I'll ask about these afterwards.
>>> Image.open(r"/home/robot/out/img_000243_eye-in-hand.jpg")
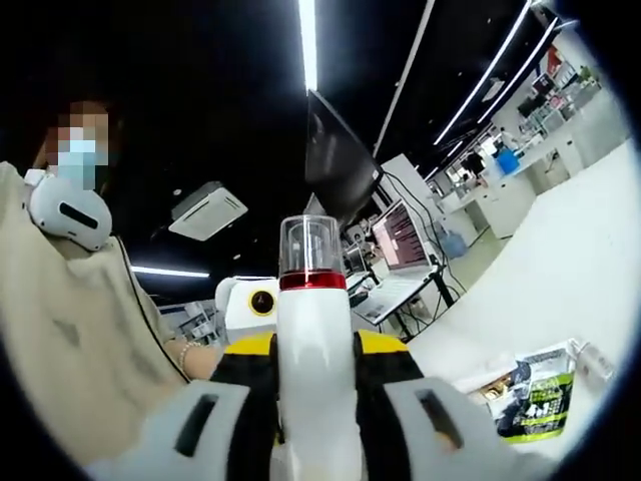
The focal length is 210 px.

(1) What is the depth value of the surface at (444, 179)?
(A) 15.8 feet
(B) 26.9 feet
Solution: A
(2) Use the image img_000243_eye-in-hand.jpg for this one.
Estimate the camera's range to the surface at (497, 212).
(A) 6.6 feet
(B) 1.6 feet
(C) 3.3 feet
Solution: A
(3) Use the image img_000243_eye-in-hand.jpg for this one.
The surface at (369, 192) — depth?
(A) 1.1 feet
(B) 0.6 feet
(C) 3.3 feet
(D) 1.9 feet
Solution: D
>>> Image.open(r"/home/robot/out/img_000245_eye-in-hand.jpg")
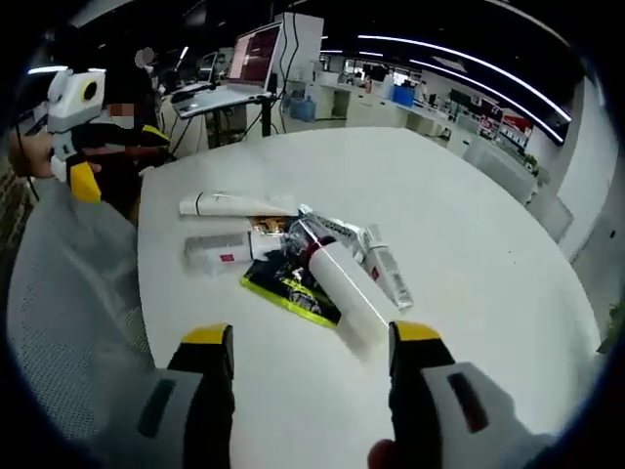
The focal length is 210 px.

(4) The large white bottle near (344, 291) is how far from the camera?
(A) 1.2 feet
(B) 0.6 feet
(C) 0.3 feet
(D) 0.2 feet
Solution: B
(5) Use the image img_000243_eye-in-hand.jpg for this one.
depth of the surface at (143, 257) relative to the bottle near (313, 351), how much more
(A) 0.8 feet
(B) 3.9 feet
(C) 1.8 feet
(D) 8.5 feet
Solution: D
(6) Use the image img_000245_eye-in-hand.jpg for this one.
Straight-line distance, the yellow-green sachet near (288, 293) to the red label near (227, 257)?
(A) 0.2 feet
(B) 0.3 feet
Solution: B
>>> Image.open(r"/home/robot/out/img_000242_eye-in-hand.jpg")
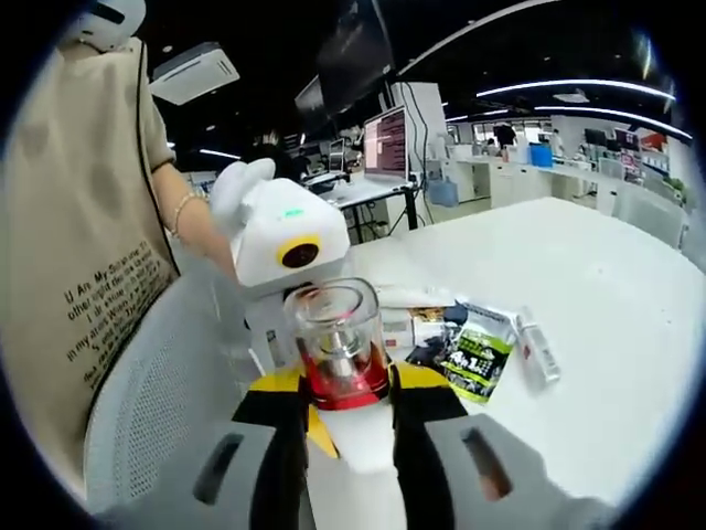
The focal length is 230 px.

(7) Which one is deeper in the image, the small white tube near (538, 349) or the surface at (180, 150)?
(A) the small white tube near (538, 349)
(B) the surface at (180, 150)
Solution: B
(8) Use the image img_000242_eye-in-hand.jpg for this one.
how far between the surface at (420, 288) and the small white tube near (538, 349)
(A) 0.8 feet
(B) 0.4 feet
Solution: A
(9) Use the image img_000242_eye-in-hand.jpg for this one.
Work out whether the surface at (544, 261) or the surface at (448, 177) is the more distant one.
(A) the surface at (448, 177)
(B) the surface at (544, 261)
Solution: A
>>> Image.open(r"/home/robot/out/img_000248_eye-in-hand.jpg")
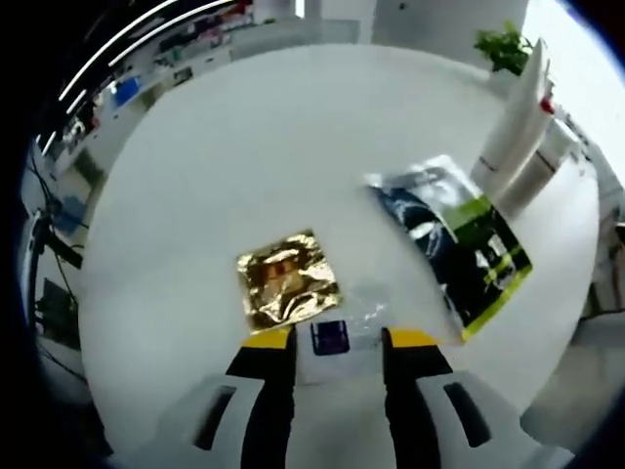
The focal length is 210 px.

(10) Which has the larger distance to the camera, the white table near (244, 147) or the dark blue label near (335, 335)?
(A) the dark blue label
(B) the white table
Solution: B
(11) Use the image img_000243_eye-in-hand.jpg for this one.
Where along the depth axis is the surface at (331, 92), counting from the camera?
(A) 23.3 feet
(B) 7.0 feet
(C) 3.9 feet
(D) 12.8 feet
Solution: B
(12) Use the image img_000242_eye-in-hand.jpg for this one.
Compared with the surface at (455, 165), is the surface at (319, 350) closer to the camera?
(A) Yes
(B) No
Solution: A
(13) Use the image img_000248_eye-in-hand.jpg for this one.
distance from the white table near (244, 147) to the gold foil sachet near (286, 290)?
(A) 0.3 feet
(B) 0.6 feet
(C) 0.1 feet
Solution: B
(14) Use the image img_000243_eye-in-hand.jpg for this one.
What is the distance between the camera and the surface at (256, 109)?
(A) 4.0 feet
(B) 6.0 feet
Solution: B
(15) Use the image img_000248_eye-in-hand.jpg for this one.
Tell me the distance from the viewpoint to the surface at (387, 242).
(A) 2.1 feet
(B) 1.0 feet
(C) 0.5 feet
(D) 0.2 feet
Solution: C
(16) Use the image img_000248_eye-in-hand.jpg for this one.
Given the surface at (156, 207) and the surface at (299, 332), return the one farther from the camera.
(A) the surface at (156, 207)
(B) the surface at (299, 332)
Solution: A
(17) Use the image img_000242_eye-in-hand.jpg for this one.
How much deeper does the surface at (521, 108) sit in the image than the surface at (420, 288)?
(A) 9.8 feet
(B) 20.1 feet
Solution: A
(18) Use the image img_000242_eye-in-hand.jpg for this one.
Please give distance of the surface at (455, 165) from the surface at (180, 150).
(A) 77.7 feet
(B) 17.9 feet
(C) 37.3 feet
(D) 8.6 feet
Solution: B
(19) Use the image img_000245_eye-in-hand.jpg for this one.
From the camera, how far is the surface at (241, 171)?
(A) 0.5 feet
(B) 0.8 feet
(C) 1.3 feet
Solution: C
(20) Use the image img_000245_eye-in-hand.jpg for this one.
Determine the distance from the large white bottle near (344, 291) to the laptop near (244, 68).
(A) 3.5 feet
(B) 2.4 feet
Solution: B
